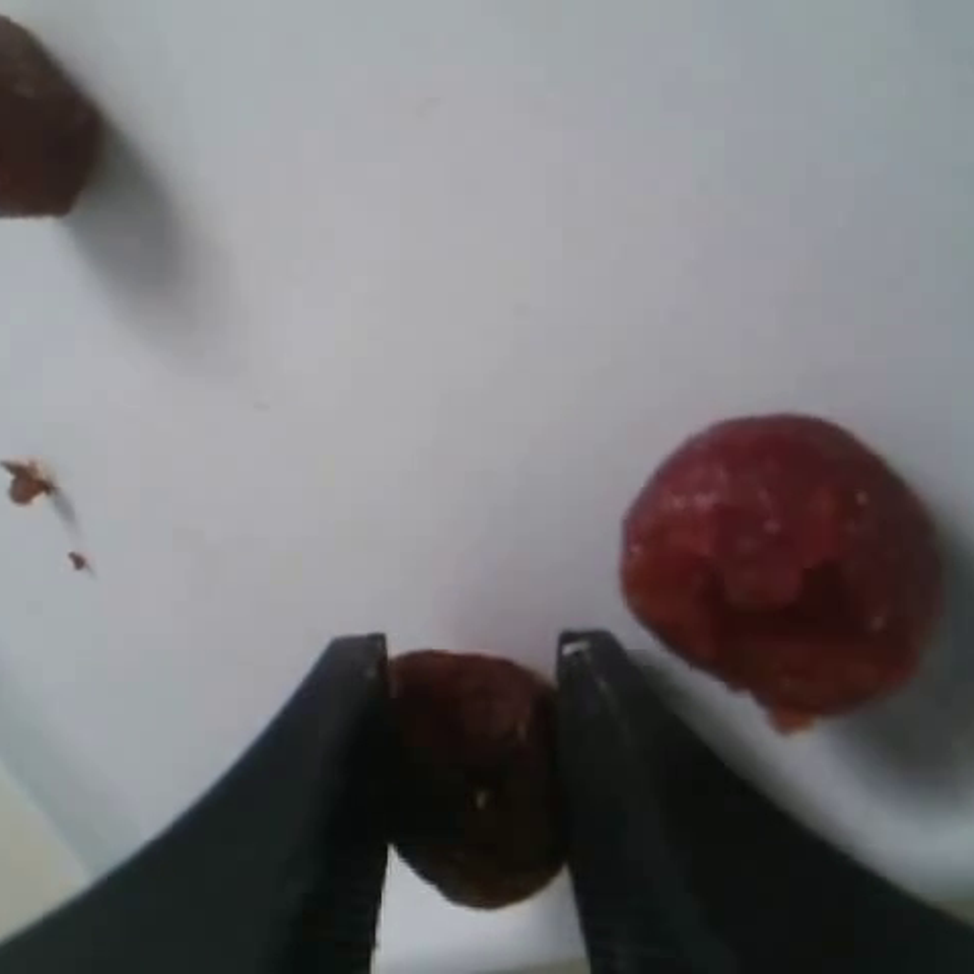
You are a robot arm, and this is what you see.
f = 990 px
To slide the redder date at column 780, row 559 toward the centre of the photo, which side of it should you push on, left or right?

right

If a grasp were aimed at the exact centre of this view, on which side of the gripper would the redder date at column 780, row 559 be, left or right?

right

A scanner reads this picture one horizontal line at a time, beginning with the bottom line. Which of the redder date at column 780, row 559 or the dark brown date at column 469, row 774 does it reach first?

the dark brown date

